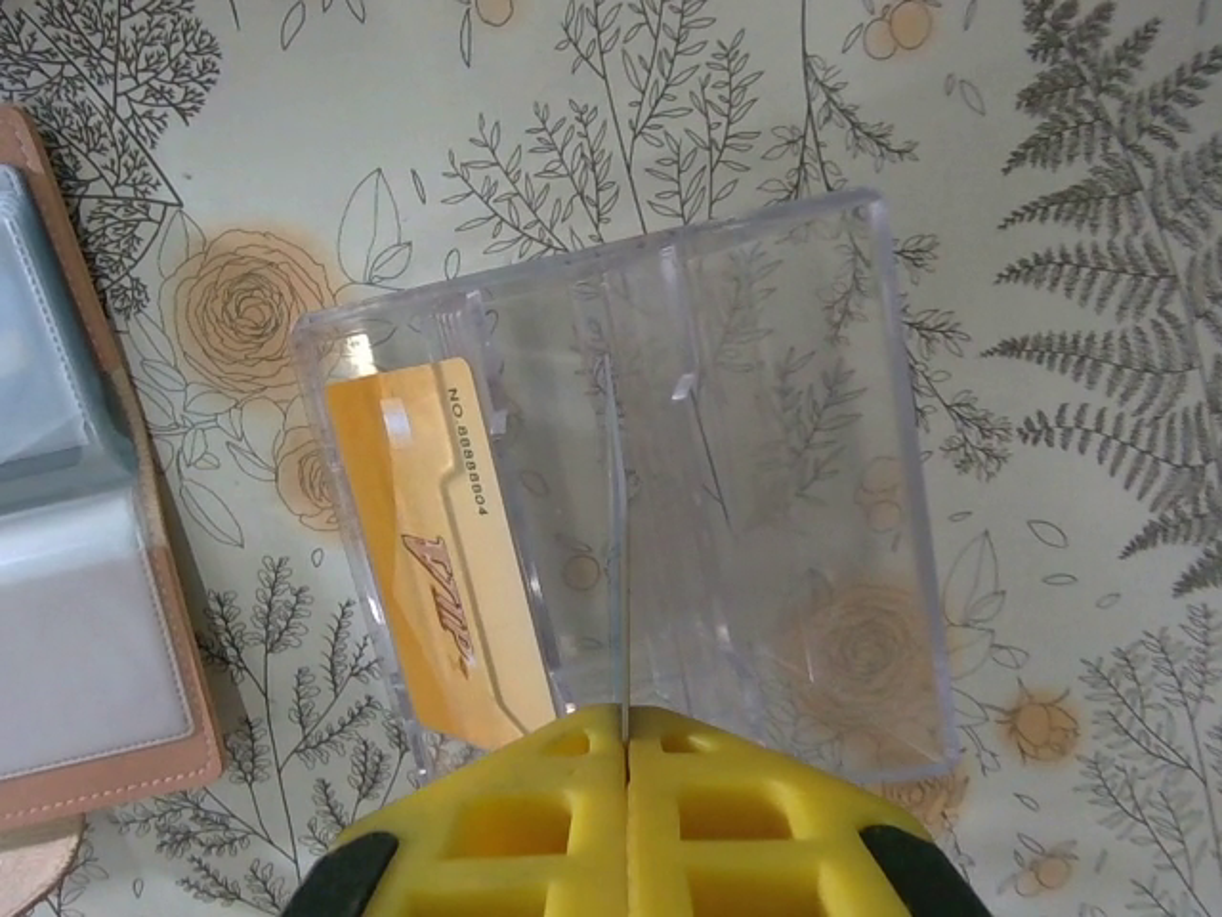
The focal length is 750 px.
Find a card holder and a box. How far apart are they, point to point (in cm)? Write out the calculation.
Card holder: pixel (104, 711), depth ≈ 17.5 cm
Box: pixel (694, 457), depth ≈ 18.4 cm
Difference across the image ≈ 15.3 cm
Depth difference = 18.4 - 17.5 = 0.9 cm
Distance = sqrt(difference across the image^2 + depth difference^2) = sqrt(15.3^2 + 0.9^2) = 15.3 cm
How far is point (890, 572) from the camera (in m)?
0.192
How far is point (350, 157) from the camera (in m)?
0.169
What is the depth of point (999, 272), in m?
0.180
